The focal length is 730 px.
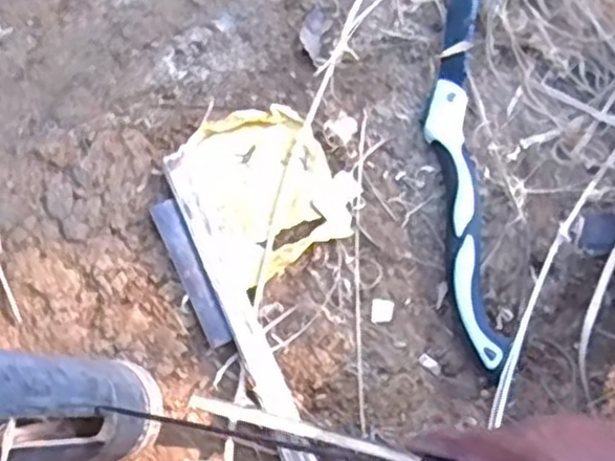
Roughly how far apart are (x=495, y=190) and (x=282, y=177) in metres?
0.24

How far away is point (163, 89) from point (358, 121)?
0.774 feet

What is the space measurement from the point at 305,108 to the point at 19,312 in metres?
0.40

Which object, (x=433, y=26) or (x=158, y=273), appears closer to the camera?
(x=158, y=273)

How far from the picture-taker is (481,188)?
826 millimetres

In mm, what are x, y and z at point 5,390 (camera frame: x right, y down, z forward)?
(-202, 107, 487)

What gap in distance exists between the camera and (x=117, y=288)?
76.1 centimetres

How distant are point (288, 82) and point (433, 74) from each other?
17.4 cm

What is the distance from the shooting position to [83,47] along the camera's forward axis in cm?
86.9

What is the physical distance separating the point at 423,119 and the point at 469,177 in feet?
0.30

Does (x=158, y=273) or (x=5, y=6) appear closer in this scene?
(x=158, y=273)

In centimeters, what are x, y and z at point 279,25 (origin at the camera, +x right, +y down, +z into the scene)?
(-3.6, -25.9, 91.4)

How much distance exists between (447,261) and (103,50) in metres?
0.47

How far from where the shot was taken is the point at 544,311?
2.594 feet

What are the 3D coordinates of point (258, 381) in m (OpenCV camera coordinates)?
(-0.049, 0.148, 0.731)

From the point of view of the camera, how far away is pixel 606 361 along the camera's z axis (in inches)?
30.88

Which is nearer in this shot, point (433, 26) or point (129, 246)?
point (129, 246)

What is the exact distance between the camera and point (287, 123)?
84.3cm

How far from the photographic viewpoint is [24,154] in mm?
812

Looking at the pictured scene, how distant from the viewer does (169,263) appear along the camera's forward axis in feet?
2.54

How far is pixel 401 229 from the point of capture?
815mm
